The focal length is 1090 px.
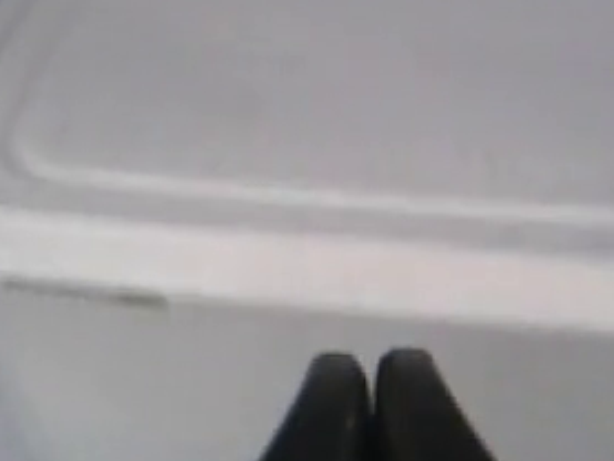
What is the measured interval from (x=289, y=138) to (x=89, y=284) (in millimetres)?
40

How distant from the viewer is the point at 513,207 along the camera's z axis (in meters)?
0.155

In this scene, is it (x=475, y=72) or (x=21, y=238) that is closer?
(x=21, y=238)

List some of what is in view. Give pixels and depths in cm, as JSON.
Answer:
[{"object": "white plastic container", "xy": [513, 98], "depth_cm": 18.2}]

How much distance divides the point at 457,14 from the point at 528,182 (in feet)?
0.191

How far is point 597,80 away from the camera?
18.5cm

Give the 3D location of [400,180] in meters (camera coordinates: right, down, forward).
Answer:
(0.014, -0.007, 0.162)

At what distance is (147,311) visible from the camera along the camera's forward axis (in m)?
0.169

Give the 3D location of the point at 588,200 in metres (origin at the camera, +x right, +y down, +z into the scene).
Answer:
(0.041, -0.004, 0.156)

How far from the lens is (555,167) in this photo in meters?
0.165

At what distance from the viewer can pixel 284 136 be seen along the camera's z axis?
176 mm

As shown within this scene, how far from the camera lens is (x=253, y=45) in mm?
202

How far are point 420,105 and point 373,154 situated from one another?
0.017m

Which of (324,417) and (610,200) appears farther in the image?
(610,200)

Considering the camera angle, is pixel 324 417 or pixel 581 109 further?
pixel 581 109

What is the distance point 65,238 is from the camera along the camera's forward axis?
154 mm

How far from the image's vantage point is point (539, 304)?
14.3cm

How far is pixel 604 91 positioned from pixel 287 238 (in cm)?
6.7
